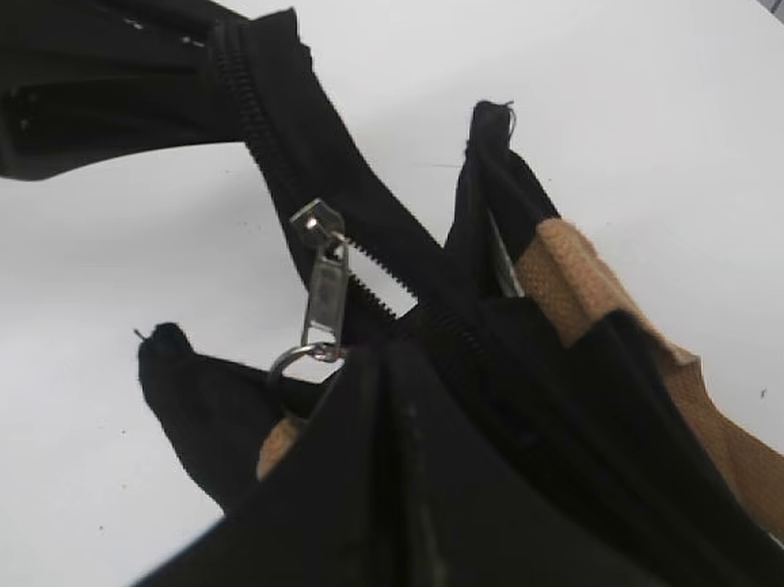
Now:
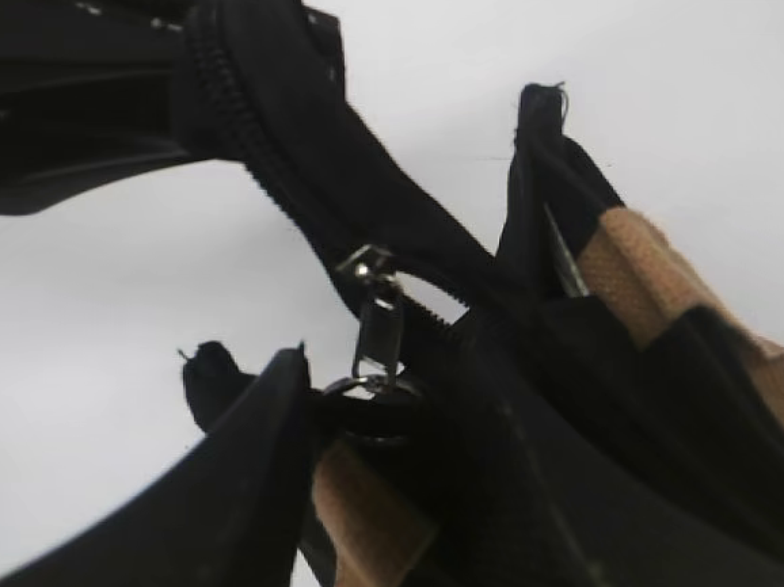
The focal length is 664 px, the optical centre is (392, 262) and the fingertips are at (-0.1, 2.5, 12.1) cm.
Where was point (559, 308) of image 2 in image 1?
[497, 305]
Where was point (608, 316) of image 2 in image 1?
[540, 316]
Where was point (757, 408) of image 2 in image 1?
[668, 409]
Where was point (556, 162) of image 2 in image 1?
[501, 172]
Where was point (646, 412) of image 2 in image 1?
[568, 402]
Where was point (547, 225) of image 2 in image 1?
[490, 230]
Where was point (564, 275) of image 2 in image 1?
[503, 277]
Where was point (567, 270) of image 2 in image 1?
[506, 273]
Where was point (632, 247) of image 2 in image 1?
[564, 254]
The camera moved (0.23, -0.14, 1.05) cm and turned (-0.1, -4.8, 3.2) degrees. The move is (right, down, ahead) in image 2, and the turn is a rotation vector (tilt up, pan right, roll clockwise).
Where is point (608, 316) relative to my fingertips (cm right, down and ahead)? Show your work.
Same point in image 1: (540, 316)
Lens distortion: small
Without the rotation = (540, 316) rotated by (0.1, 4.8, -3.2) degrees = (602, 306)
Parallax in y = 306 − 316 = -10 px
Pixels from centre = 306 − 262 = 44 px
Depth = (focal length × move down − pixels from centre × move ahead) / parallax = (664 × (-0.14) − 44 × 1.05) / (-10) = (-92.96 − 46.2) / (-10) = -139.16 / (-10) = 13.9 cm
Right of the camera = (x − centre x) × depth / focal length = (608 − 392) × 13.9 / 664 = 4.5 cm
Down from the camera = (y − centre y) × depth / focal length = (316 − 262) × 13.9 / 664 = 1.1 cm
From the fingertips = (right, down, depth) − fingertips = (4.5, 1.1, 13.9) − (-0.1, 2.5, 12.1) = (4.6, -1.4, 1.8) cm
Between the fingers? no
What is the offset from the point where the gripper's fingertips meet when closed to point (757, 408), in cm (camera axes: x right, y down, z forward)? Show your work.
Same point in image 1: (668, 409)
Lens distortion: small, but the point shifts too little to triangulate reliably
Estimated depth ≈ 12.6 cm
Right of the camera = (x − centre x) × depth / focal length = (757 − 392) × 12.6 / 664 = 6.9 cm
Down from the camera = (y − centre y) × depth / focal length = (408 − 262) × 12.6 / 664 = 2.8 cm
From the fingertips = (right, down, depth) − fingertips = (6.9, 2.8, 12.6) − (-0.1, 2.5, 12.1) = (7.0, 0.3, 0.5) cm
Between the fingers? no
